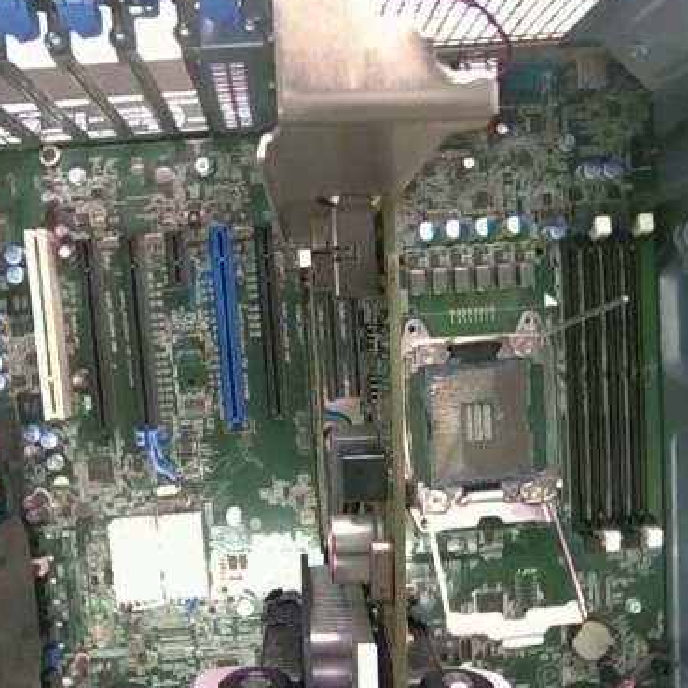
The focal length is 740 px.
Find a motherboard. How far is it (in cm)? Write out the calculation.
Pixel: (172, 362)
Edges: (23, 452), (657, 370)
Apparent size = √((657 - 23)² + (452 - 370)²) = 639 px
Actual size ≈ 30.3 cm
Depth = focal length · actual size / apparent size = 740 · 30.3 / 639 = 35.1 cm
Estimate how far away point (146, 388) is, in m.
0.342
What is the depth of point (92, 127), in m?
0.314
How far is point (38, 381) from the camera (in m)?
0.345
